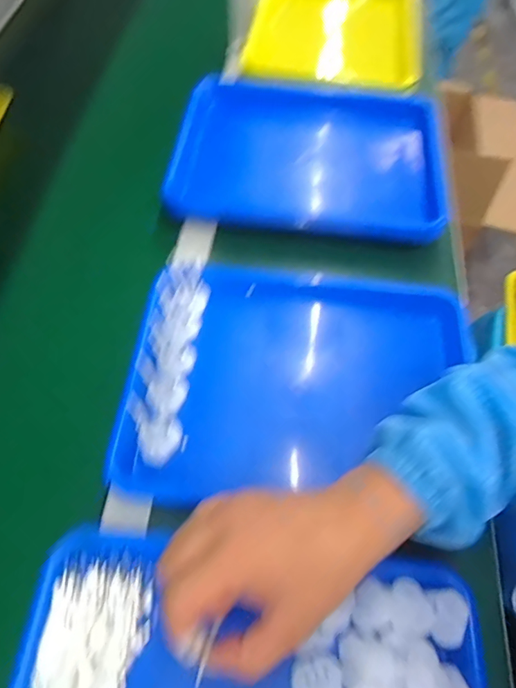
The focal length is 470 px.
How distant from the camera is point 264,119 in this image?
2.147ft

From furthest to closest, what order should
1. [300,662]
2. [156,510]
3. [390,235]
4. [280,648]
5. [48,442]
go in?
[48,442]
[390,235]
[156,510]
[300,662]
[280,648]

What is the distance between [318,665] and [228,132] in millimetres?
592

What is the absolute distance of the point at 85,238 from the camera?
0.787 meters

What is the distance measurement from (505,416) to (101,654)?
1.097 feet

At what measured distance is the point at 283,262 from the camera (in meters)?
0.619

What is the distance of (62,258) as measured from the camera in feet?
2.542

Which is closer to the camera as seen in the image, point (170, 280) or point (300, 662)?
point (300, 662)

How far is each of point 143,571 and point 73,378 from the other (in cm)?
46.9

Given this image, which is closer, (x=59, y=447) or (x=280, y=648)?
(x=280, y=648)

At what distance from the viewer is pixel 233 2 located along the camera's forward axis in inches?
28.93

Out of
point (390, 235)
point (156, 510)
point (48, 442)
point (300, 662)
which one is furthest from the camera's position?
point (48, 442)

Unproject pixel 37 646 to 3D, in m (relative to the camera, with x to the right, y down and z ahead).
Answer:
(-0.159, 0.218, 0.340)

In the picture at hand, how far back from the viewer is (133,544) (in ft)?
1.262

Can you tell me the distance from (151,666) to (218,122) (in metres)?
0.596

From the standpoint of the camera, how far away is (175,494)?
16.48 inches

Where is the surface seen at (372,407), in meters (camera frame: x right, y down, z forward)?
(0.117, 0.065, 0.484)

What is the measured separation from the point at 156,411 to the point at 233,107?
17.32 inches

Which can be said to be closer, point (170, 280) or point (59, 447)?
point (170, 280)

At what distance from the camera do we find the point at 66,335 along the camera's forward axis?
78.0 cm

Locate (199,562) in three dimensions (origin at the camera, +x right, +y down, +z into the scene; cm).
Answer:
(-3.6, 13.2, 28.5)

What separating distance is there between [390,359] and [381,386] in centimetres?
3.1

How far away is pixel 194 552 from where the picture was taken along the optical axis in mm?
289
